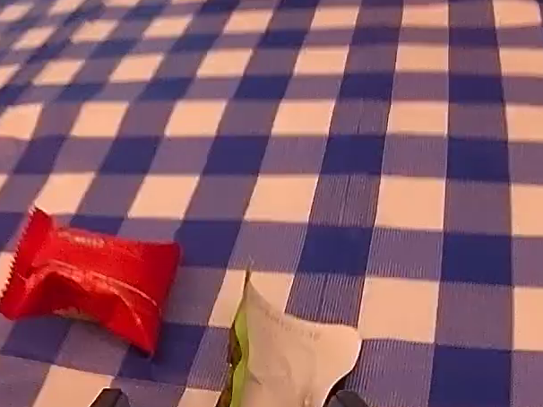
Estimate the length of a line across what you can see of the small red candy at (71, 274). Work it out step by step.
Real span ≈ 6.2 cm
Opposite edges: (12, 259), (164, 299)
Apparent span = sqrt((164 - 12)^2 + (299 - 259)^2) = 157 px
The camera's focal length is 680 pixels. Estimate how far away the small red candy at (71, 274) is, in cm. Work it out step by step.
Distance from the camera = focal length * real span / apparent span = 680 * 6.2 / 157 = 26.9 cm
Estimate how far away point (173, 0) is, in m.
0.47
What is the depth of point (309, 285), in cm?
25.7
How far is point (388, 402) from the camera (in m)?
0.21
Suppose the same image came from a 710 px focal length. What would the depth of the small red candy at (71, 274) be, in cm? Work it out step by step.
Distance from the camera = focal length * real span / apparent span = 710 * 6.2 / 157 = 28.0 cm
